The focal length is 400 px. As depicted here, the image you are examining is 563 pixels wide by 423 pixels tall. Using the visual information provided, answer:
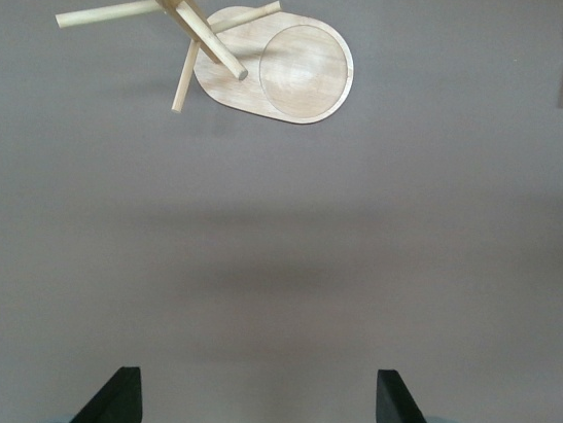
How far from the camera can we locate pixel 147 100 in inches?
22.00

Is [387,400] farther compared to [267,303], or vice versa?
[267,303]

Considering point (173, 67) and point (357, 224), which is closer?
point (173, 67)

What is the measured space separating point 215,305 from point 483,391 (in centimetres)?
47.3

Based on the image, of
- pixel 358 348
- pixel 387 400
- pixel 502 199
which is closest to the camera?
pixel 387 400

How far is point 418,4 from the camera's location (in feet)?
1.768

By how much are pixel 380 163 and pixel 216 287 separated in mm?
309

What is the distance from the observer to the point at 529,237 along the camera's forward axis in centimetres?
60.4

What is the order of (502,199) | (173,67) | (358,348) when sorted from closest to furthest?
(173,67), (502,199), (358,348)

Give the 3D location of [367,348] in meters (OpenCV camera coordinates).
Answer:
(0.140, 0.223, 0.638)

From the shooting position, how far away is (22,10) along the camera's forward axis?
1.754 feet

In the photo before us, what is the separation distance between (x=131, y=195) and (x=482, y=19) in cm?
54.8

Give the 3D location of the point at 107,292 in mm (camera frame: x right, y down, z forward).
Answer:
(-269, 126, 614)

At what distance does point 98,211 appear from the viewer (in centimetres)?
58.9

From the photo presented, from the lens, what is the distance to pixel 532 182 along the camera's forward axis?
587 mm

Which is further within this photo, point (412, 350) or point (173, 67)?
point (412, 350)

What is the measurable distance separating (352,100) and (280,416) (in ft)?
1.713

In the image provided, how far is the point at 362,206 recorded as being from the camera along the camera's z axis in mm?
592

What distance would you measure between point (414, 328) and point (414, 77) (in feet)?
1.258

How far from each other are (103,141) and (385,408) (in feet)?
1.799

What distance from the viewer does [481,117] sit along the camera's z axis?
1.865 feet

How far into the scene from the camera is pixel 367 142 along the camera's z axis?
0.574m

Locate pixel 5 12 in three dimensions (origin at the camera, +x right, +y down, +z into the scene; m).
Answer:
(-0.363, -0.261, 0.535)
